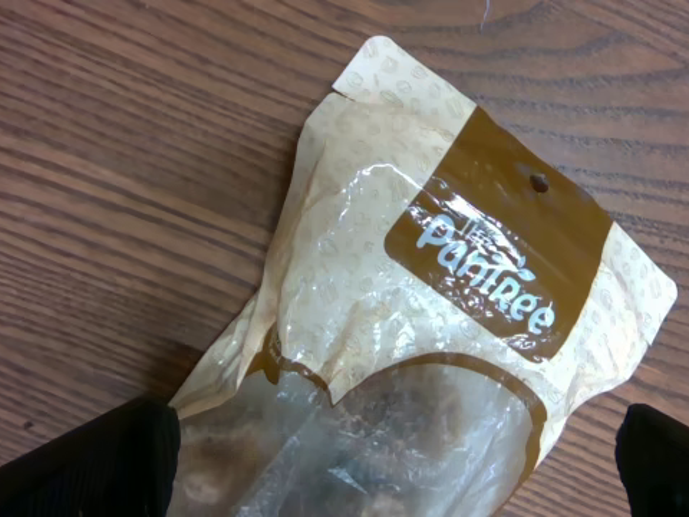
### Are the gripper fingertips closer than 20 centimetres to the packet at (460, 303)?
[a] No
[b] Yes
b

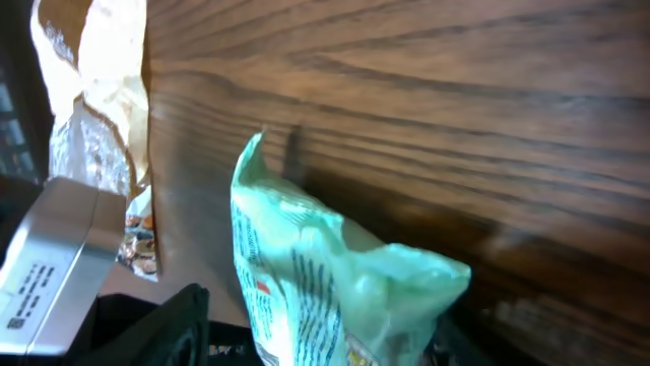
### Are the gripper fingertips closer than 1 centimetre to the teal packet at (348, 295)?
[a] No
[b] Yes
a

